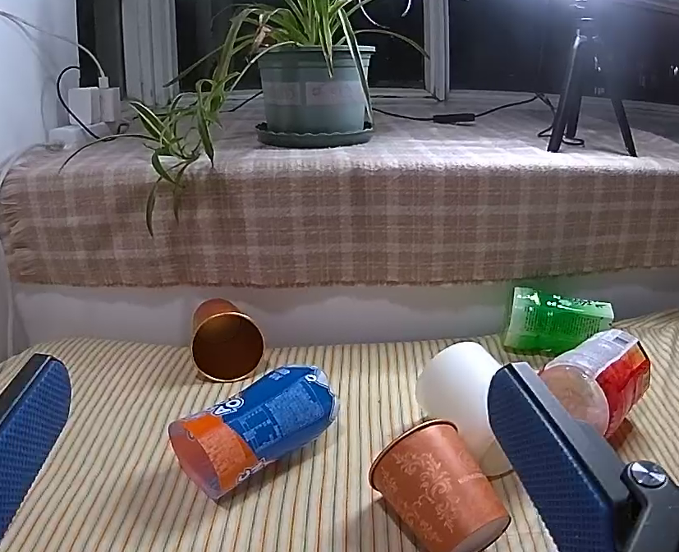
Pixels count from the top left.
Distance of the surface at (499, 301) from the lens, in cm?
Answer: 55.4 cm.
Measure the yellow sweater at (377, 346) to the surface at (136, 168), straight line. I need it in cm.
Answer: I can't see the yellow sweater here.
